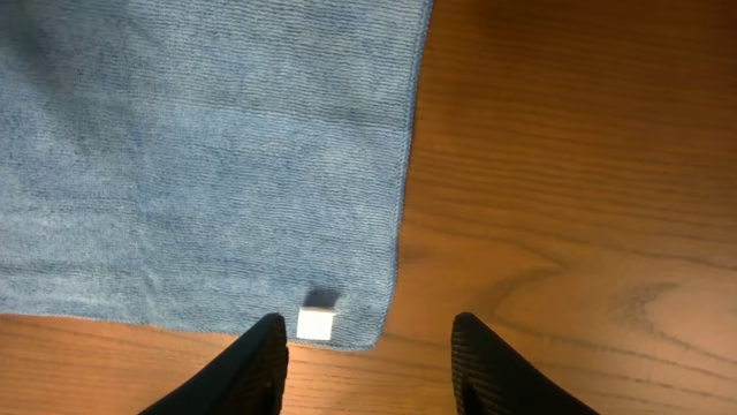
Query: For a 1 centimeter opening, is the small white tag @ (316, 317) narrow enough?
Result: No.
